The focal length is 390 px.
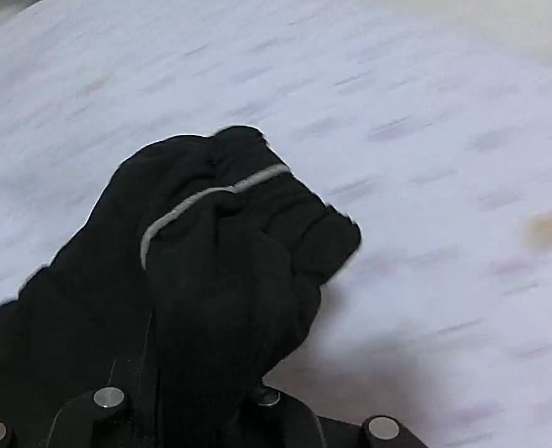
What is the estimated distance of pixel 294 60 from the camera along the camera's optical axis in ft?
1.50

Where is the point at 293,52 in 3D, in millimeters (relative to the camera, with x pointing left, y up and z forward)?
(-31, 217, 466)

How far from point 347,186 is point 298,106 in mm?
115

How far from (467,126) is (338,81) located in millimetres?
157

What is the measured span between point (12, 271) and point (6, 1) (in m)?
0.75

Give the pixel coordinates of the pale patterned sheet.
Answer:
[438,182]

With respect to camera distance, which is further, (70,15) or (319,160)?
(70,15)

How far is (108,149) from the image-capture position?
1.238 feet

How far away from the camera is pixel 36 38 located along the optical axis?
1.858 ft

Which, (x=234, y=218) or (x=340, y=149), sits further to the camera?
(x=340, y=149)

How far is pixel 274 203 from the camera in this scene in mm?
134

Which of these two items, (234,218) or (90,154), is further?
(90,154)

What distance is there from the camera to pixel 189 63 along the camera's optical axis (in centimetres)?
45.8

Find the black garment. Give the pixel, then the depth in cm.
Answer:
(225, 245), 12.1 cm

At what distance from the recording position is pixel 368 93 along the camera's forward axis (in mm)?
418

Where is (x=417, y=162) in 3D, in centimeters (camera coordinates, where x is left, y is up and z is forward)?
(-14.0, 5.9, 36.2)

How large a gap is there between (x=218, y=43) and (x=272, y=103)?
0.15m

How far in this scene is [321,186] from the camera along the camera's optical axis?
0.35 metres

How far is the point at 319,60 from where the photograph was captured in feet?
1.50
